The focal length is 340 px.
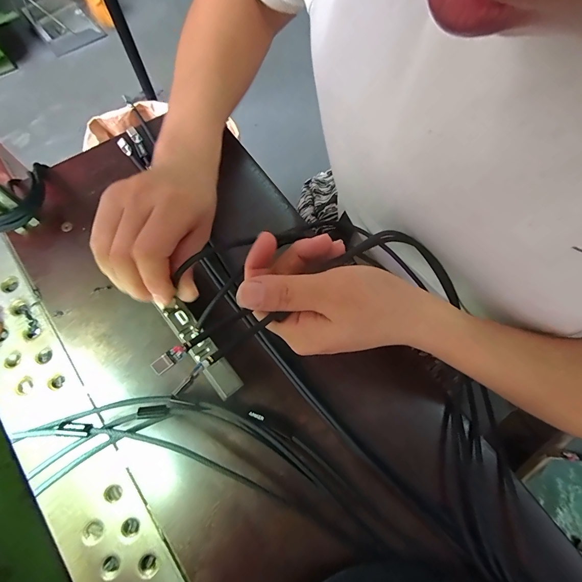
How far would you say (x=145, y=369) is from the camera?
0.885ft

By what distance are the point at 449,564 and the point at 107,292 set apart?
324 mm

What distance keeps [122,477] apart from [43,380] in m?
0.100

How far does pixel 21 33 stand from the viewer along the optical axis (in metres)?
1.513

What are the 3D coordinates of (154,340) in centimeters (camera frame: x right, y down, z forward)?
(-11.3, 4.1, 28.0)

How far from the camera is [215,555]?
0.234 metres

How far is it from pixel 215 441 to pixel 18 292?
209mm

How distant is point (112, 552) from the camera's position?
23.2 cm

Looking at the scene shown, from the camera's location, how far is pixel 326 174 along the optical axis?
1.727 ft

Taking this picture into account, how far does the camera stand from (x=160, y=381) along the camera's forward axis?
26.7cm

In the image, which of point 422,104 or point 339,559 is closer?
point 422,104

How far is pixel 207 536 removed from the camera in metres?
0.236

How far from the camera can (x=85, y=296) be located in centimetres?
28.6

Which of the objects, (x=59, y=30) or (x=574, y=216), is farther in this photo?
(x=59, y=30)

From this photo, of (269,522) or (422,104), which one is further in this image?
(269,522)

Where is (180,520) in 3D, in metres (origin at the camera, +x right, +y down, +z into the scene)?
(-0.077, 0.162, 0.239)

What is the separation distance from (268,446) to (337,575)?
0.090m

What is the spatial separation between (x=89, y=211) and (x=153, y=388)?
0.177m

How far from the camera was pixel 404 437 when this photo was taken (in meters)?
0.268

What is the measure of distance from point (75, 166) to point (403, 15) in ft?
1.006

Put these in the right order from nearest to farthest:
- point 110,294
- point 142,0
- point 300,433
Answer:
point 300,433 < point 110,294 < point 142,0

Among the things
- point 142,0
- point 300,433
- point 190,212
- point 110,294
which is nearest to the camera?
point 190,212

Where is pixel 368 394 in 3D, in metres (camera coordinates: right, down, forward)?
(0.064, 0.085, 0.279)
